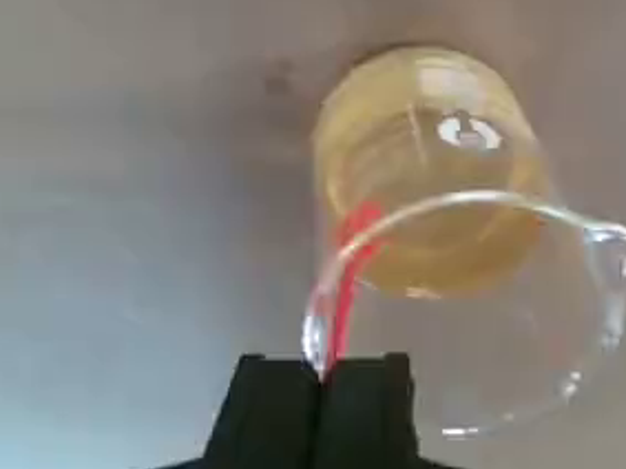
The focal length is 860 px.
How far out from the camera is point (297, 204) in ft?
0.99

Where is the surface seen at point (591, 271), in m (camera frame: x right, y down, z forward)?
(0.072, 0.009, 0.220)

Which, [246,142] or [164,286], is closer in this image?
[246,142]

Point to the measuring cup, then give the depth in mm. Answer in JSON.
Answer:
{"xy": [447, 257], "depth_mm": 269}

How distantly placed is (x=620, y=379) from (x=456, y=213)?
134mm

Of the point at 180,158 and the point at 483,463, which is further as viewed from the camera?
the point at 483,463

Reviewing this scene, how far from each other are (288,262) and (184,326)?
0.162ft

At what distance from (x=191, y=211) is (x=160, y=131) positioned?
0.03m

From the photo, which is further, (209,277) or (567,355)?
(209,277)

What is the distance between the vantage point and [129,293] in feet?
1.06

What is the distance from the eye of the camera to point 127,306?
32.7cm

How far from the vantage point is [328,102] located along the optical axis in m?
0.27

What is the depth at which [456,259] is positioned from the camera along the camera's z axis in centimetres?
26.8

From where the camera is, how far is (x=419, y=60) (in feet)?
0.83

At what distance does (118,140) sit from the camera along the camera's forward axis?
0.29 meters

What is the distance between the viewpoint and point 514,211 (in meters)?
0.26

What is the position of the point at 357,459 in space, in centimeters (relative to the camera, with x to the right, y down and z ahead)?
(0.6, 2.8, 11.2)
